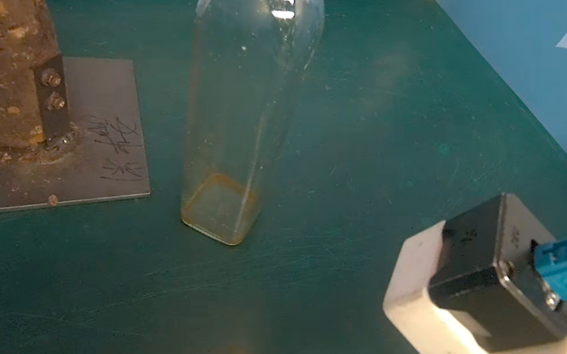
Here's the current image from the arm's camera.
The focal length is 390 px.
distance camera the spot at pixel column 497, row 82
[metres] The depth is 0.559m.
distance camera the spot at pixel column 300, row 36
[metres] The depth is 0.186m.
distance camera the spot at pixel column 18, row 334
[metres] The depth is 0.271m.
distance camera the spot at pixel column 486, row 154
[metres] The depth is 0.459m.
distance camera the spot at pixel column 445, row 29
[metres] The depth is 0.599m.
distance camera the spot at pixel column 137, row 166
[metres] The depth is 0.342m.
